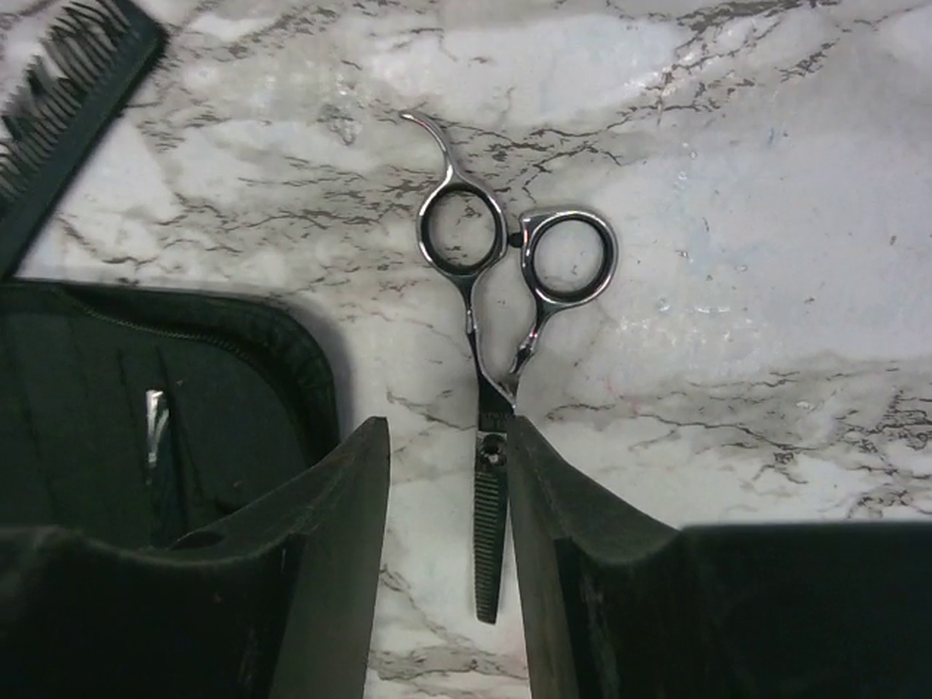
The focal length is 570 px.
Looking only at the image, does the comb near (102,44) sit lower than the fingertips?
No.
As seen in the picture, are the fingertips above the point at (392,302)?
No.
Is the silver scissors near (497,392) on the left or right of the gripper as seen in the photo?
In the photo, the silver scissors near (497,392) are found to the right of the gripper.
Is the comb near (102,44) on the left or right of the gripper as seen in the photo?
In the photo, the comb near (102,44) is found to the left of the gripper.
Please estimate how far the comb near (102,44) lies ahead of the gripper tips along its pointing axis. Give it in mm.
Ignoring sideways offset, the comb near (102,44) is ahead of the fingertips along the approach axis by 78 mm.
